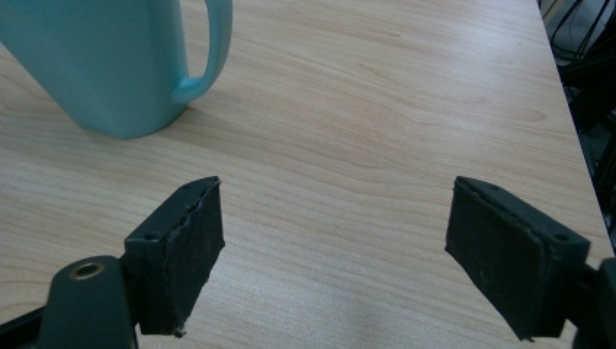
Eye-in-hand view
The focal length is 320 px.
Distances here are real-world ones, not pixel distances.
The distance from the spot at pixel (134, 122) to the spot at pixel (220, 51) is 6.8 cm.
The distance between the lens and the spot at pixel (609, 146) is 96.1 cm.
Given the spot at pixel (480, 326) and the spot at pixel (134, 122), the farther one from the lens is the spot at pixel (134, 122).
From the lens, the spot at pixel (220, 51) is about 14.9 cm away.
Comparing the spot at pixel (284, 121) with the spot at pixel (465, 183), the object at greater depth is the spot at pixel (284, 121).
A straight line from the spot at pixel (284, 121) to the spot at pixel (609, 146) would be 120.8 cm long.
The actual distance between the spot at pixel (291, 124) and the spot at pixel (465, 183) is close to 12.9 cm.
